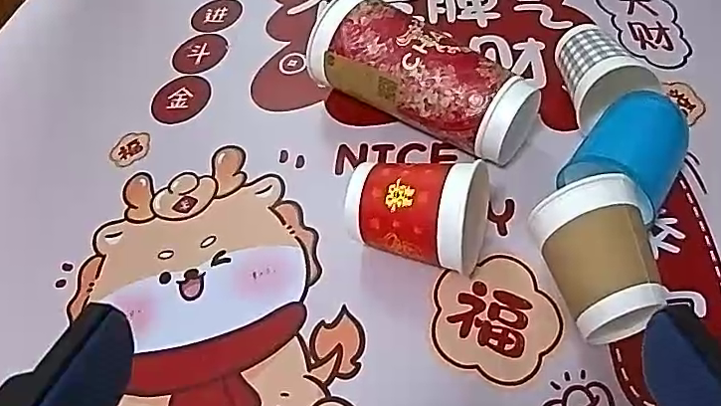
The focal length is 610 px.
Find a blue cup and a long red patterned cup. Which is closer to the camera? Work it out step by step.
Blue cup: at (636, 138), depth ≈ 38.5 cm
Long red patterned cup: at (372, 53), depth ≈ 45.2 cm
Comparison: 38.5 < 45.2
Closer: blue cup
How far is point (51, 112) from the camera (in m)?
0.531
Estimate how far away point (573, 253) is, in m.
0.336
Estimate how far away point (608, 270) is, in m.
0.320
